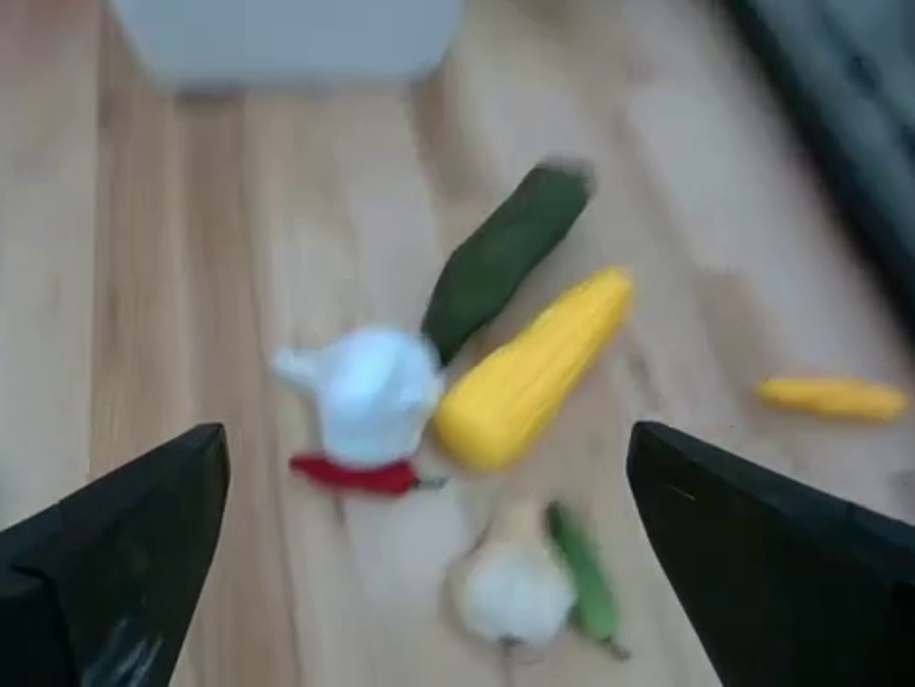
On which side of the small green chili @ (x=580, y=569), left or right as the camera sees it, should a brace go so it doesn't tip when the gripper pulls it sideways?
Left
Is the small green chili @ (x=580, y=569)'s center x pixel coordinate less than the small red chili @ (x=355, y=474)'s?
No
